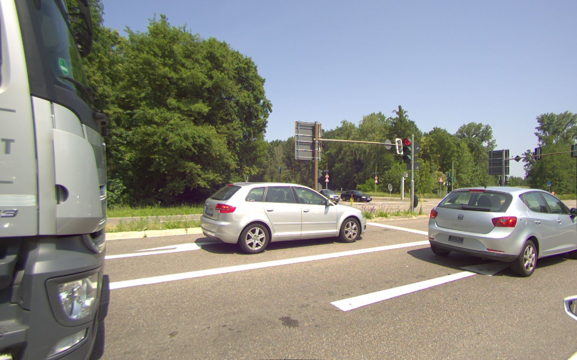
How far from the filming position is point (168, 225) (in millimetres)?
7961

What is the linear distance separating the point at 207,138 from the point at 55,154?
2179cm

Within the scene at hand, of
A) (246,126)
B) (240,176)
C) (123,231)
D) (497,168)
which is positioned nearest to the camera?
(123,231)

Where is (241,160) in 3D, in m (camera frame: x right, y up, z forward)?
(-5.50, 2.35, 32.99)

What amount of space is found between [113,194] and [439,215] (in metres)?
22.5

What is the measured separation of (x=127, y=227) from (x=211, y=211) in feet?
9.85

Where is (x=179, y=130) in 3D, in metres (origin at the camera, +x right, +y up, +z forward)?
(-7.38, 3.31, 19.61)

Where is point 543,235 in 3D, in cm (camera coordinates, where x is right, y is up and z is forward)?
(450, -92, 528)

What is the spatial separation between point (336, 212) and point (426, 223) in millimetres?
2059

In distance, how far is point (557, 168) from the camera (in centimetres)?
7478

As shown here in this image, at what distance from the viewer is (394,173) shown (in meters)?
62.0

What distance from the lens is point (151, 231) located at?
7546 millimetres

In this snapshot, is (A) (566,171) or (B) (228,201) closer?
(B) (228,201)

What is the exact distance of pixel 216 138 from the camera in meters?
23.9

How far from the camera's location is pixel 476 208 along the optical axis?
5.14 m

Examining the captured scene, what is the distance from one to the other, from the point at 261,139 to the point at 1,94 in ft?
86.7

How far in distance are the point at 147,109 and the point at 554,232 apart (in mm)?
20964

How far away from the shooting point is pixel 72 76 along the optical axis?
177 centimetres

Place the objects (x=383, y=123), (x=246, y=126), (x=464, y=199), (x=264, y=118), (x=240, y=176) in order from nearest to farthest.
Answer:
(x=464, y=199) < (x=246, y=126) < (x=264, y=118) < (x=240, y=176) < (x=383, y=123)

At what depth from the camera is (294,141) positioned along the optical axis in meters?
23.3

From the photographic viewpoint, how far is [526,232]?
5.06 metres

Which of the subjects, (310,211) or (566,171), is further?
(566,171)

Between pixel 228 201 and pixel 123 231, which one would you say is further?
pixel 123 231
